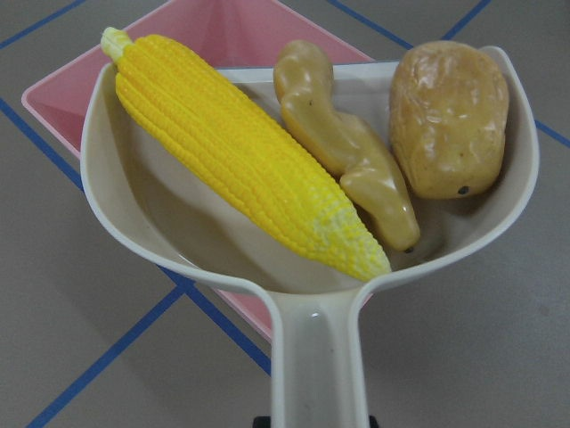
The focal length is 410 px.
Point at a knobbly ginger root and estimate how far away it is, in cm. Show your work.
Position in the image: (352, 152)
Edges: (281, 53), (410, 249)
Size in pixels = √((410 − 281)² + (249 − 53)²) = 235 px
Real size ≈ 10.3 cm
Depth = focal length × real size / size in pixels = 410 × 10.3 / 235 = 18.0 cm
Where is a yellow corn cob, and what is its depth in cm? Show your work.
Position in the image: (241, 156)
Edges: (213, 189), (274, 120)
Size in pixels = √((274 − 213)² + (189 − 120)²) = 92 px
Real size ≈ 3.9 cm
Depth = focal length × real size / size in pixels = 410 × 3.9 / 92 = 17.4 cm
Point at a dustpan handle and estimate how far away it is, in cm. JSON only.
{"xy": [316, 357], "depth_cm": 12.6}
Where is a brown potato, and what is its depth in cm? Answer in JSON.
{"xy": [445, 120], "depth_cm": 16.4}
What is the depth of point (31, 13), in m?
0.538
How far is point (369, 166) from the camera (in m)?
0.170
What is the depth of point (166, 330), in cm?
36.3
